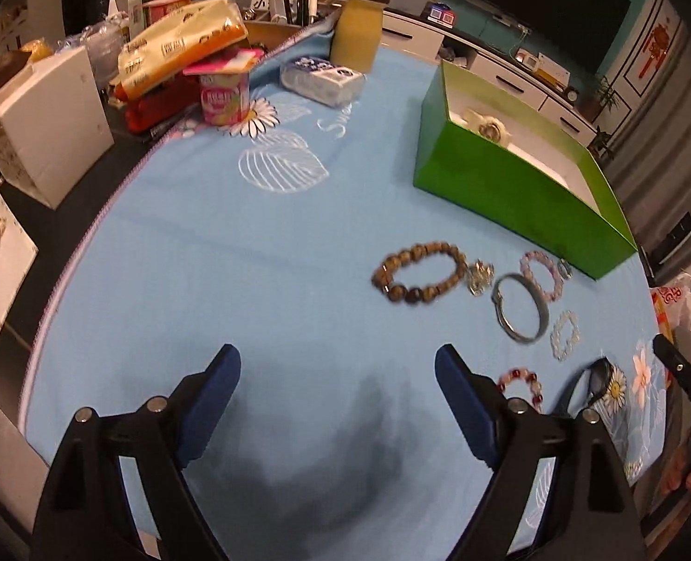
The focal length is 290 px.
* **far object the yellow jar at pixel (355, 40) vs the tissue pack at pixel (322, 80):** the yellow jar
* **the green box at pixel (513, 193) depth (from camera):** 20.9 cm
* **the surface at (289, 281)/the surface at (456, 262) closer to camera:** the surface at (289, 281)
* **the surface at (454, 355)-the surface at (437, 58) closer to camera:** the surface at (454, 355)
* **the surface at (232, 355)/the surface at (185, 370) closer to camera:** the surface at (232, 355)
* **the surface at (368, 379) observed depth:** 15.7 cm
